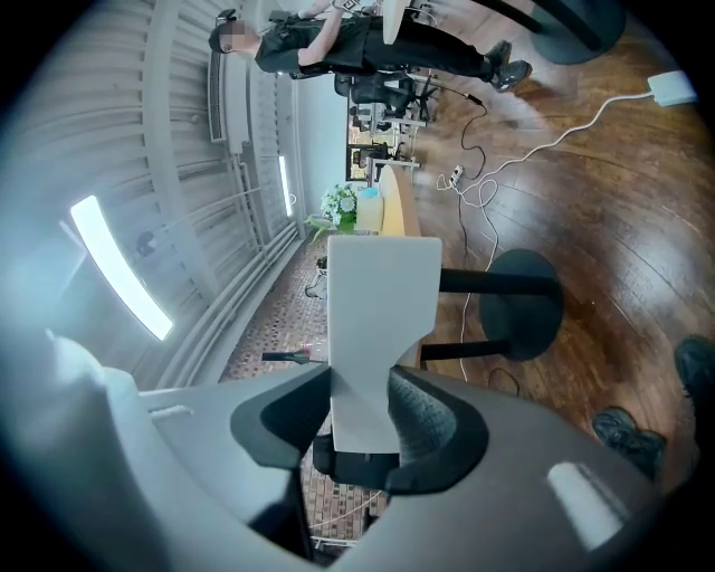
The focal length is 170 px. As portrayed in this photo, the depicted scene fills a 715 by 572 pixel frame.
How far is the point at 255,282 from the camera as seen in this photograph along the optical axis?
248.6 centimetres

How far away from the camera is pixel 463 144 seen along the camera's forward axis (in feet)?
3.285

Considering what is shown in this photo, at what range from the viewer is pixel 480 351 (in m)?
0.687

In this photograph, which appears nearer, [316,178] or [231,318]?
[231,318]

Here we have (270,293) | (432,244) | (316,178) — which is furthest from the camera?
(316,178)

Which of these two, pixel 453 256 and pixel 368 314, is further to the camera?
pixel 453 256

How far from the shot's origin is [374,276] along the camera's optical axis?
0.310ft

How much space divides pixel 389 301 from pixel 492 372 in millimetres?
1087

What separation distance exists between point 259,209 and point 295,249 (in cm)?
123.0

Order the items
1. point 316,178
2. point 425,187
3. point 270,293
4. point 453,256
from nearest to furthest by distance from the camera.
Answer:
point 453,256 → point 425,187 → point 270,293 → point 316,178

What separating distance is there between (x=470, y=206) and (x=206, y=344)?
2991 mm

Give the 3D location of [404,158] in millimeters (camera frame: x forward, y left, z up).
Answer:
(2769, -871, 2467)

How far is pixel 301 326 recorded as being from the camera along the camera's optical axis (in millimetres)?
2151

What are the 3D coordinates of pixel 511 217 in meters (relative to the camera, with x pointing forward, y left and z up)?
(0.679, -0.796, 0.358)

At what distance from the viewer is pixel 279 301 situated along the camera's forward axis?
8.201ft

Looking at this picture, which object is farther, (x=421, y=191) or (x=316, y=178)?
(x=316, y=178)

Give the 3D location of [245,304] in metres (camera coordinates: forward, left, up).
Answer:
(2.355, 1.806, -0.303)

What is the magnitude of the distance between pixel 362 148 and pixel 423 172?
89.81 inches

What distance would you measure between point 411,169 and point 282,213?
10.321 ft

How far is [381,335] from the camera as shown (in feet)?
0.327

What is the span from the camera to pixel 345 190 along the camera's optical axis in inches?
17.79

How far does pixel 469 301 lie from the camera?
3.366 ft

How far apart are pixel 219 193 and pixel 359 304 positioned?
9.910ft
